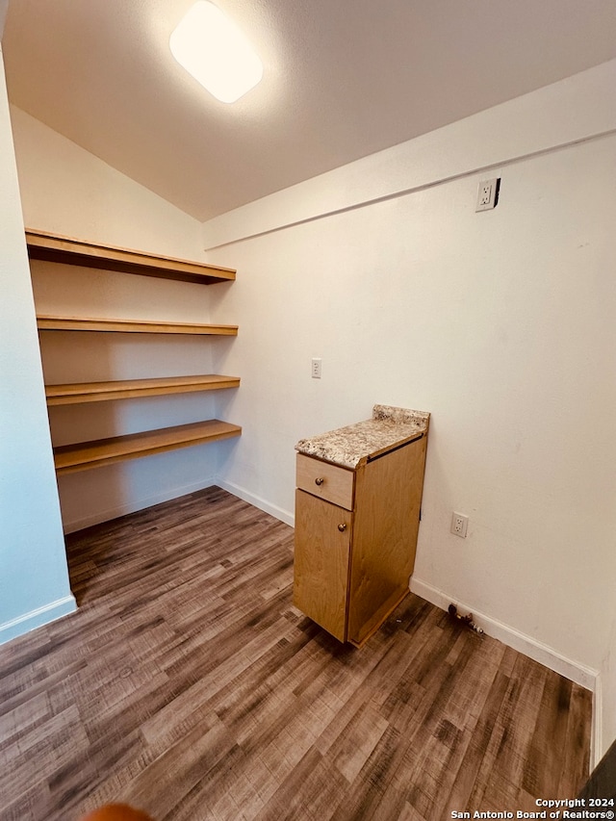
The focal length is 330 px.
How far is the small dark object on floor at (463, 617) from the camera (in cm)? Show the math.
Endpoints: (447, 607), (485, 633)
Actual size: about 21.2 cm
Size in pixels = sqrt((485 - 447)^2 + (633 - 607)^2) = 46 px
Distance = focal length * actual size / size in pixels = 330 * 21.2 / 46 = 152.1 cm
